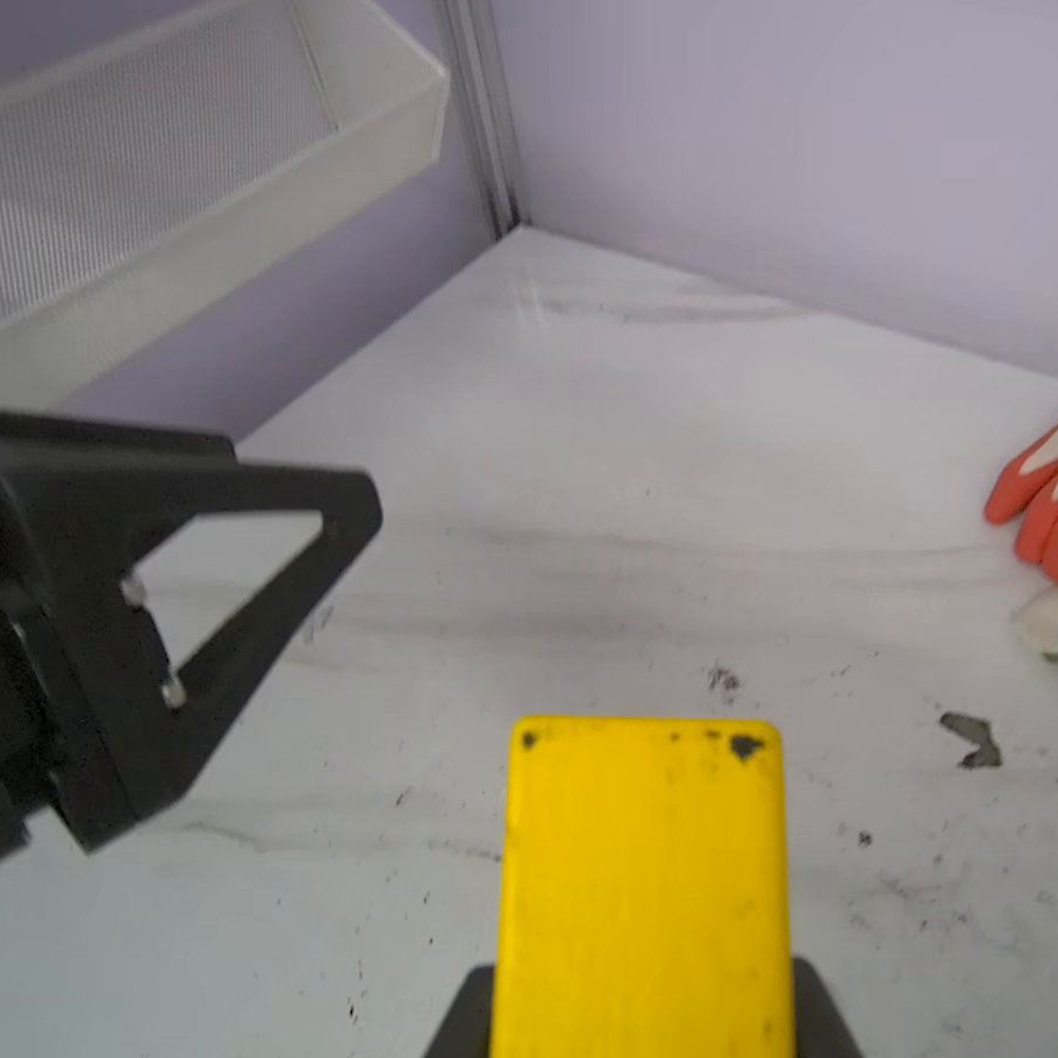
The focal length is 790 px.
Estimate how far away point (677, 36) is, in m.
0.571
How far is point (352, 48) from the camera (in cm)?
50.6
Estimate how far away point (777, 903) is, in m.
0.082
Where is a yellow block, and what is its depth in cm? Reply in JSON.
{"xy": [640, 1024], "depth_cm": 7.8}
